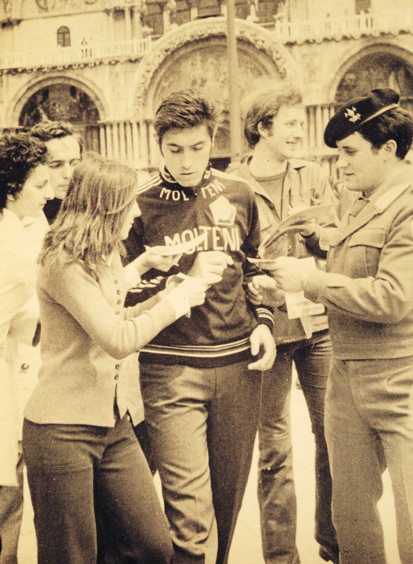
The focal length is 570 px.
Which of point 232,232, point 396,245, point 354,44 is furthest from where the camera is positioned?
point 354,44

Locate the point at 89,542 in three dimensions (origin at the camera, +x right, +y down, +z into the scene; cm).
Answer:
(-31, 70, 151)

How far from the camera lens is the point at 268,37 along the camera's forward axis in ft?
7.75

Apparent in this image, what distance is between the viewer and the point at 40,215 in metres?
2.05

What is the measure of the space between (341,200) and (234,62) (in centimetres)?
74

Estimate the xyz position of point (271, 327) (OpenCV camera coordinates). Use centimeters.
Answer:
(23, 16, 201)

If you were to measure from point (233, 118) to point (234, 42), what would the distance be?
32 cm

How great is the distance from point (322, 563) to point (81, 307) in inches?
56.6

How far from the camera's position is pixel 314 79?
2406 mm

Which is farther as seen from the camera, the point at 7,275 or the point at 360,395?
the point at 7,275

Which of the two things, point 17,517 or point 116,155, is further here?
point 116,155

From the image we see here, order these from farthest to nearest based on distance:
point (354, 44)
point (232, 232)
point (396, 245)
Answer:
point (354, 44), point (232, 232), point (396, 245)

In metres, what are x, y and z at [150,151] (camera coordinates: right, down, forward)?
(-0.24, -0.56, 2.42)

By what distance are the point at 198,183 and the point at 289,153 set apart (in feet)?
1.48

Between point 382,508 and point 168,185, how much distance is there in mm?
1454

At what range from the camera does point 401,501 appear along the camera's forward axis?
5.31ft

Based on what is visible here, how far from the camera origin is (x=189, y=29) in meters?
2.41

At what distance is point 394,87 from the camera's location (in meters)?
2.20

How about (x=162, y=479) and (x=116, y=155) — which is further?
(x=116, y=155)

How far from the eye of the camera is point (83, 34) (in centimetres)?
238

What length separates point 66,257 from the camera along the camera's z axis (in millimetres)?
1439

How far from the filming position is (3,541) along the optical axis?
78.1 inches

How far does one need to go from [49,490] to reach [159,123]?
113 cm
